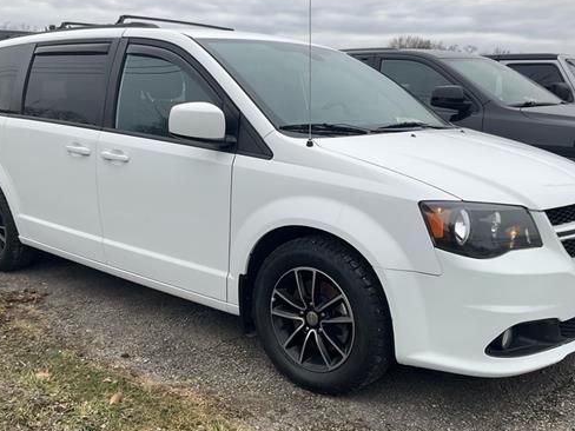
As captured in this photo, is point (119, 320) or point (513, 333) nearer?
point (513, 333)

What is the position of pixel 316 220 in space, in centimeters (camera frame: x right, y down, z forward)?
(14, 3, 317)

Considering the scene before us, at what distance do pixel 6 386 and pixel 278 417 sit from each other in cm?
140

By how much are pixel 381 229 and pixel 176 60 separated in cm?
167

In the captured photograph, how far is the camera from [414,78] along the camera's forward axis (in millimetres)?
6603

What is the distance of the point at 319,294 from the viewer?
10.8ft

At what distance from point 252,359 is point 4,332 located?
158 centimetres

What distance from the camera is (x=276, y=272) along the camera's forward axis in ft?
11.1

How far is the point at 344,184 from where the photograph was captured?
3121mm

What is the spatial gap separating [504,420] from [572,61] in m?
6.49

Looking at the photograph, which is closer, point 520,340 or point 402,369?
point 520,340

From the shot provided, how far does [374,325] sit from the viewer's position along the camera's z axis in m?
3.04

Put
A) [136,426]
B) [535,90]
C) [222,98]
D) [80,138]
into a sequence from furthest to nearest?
[535,90] → [80,138] → [222,98] → [136,426]

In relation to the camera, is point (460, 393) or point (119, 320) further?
point (119, 320)

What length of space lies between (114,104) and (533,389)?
290cm

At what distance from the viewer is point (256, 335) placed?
3.99 metres

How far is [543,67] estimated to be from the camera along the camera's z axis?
8209 millimetres

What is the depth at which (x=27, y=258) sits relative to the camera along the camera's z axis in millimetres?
5345

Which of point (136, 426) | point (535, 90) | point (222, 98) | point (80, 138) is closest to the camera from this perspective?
point (136, 426)

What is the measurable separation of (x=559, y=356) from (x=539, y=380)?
1.65 feet

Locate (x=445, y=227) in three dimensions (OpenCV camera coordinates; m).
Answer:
(0.67, 0.05, 2.87)

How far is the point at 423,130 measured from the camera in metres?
4.00

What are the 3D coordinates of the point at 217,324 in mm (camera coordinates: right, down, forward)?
(-447, 695, 4273)
